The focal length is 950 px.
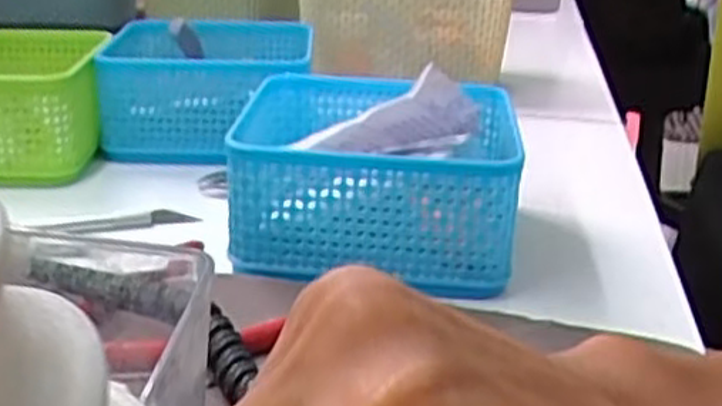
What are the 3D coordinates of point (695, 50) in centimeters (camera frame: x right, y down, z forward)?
(75.3, -34.5, 219.4)

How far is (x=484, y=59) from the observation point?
2.372 ft

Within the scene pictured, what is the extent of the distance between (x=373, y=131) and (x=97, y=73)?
0.603 ft

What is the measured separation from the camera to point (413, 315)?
17.6cm

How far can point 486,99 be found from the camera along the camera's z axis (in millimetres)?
500

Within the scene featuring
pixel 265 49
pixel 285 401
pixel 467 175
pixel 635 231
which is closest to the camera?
pixel 285 401

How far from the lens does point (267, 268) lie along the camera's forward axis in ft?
1.379

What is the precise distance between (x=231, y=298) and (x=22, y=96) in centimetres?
17.7

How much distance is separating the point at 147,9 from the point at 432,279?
47.6 cm

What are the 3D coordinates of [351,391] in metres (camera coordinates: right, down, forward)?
(-0.002, 0.031, 0.159)

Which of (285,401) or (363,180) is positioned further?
(363,180)

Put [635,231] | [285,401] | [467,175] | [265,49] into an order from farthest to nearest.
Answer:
[265,49]
[635,231]
[467,175]
[285,401]

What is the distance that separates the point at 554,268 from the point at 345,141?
12.6cm

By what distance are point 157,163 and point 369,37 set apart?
21.0 cm

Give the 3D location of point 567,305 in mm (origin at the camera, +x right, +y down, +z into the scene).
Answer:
(104, 52, 494)

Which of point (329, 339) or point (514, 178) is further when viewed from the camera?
point (514, 178)

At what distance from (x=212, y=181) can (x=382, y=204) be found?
146 mm

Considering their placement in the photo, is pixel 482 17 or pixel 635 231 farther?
pixel 482 17

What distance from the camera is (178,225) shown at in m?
0.483

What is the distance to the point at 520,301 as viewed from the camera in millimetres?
488

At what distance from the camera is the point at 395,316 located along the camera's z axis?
172 mm

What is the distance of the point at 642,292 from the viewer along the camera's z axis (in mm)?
499

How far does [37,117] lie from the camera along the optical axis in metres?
0.502
